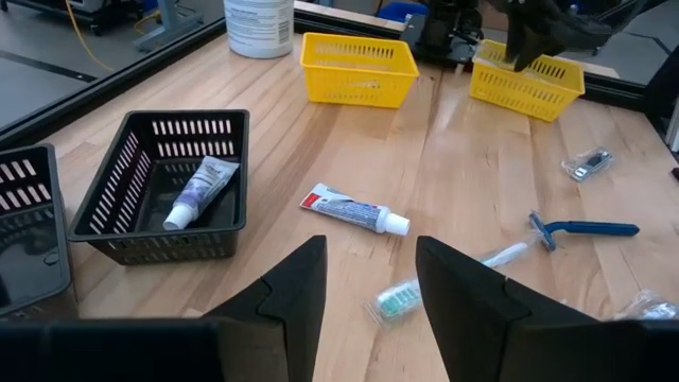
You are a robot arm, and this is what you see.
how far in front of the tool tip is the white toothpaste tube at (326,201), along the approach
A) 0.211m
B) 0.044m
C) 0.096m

A) 0.211m

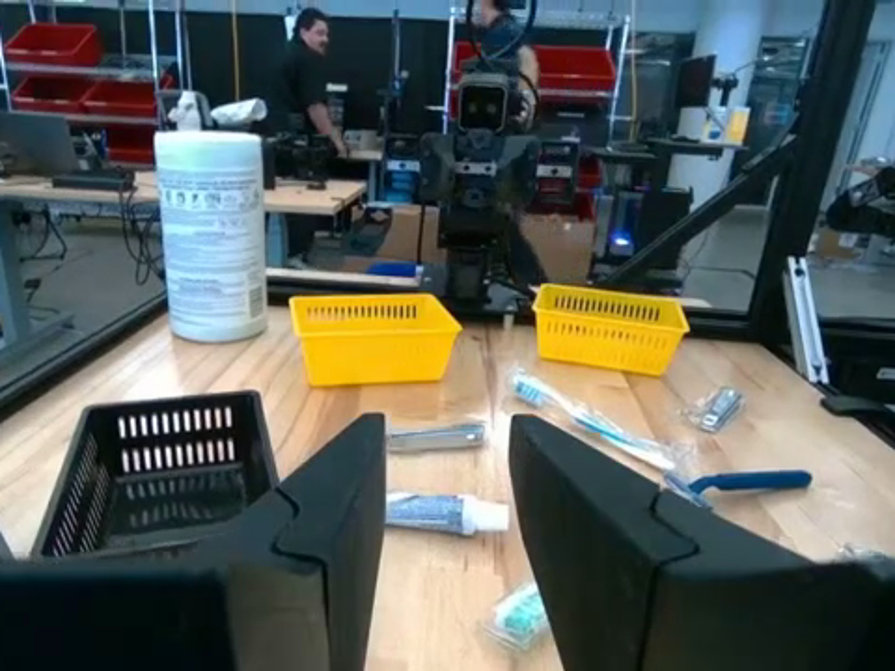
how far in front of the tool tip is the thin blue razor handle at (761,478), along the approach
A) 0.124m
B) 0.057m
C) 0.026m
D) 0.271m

D) 0.271m

